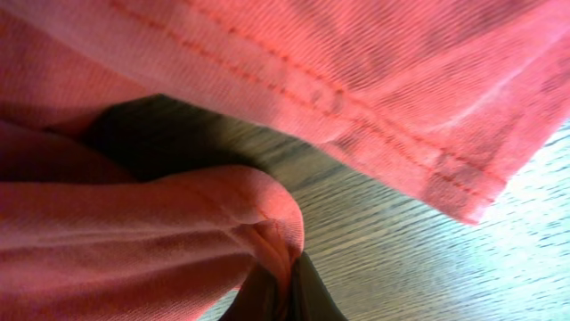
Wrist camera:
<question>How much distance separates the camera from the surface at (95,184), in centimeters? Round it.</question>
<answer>I'd say 8 centimeters.</answer>
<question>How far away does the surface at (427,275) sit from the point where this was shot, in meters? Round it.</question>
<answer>0.10 meters.</answer>
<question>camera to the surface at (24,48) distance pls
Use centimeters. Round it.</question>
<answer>Around 6 centimeters.</answer>
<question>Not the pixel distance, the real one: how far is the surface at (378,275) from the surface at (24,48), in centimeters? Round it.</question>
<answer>Around 12 centimeters.</answer>
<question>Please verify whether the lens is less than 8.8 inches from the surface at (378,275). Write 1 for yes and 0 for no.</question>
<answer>1</answer>
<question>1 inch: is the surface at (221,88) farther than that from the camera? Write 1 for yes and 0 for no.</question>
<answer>1</answer>
